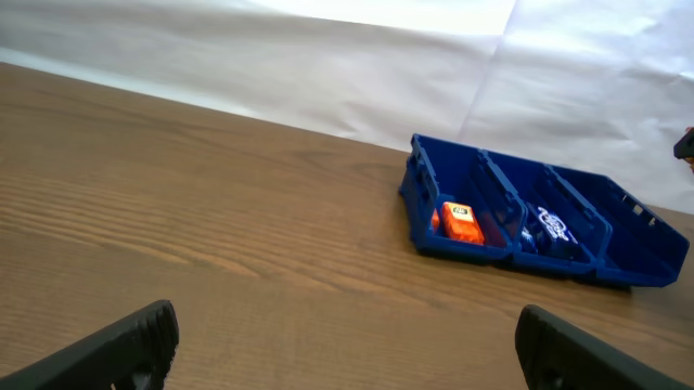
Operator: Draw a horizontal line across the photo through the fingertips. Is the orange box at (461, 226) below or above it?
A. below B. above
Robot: B
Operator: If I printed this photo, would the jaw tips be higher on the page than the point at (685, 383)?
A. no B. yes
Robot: B
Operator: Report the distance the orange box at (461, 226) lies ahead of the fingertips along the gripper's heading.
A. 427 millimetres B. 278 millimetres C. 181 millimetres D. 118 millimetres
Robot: B
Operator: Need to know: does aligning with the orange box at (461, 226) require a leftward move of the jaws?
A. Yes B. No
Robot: B
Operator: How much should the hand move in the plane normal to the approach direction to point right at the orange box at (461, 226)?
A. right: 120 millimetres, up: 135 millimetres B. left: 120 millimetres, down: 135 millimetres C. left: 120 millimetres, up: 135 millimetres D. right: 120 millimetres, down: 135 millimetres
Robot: D
